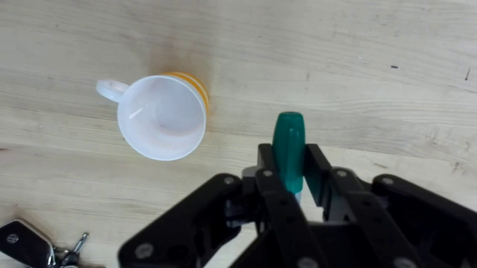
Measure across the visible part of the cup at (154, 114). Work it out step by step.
True size ≈ 7.4 cm
Edge pixels: (150, 76), (159, 160)
Size in the image = √((159 - 150)² + (160 - 76)²) = 84 px
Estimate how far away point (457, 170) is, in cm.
34.6
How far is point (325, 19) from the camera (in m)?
0.29
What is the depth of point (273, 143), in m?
0.18
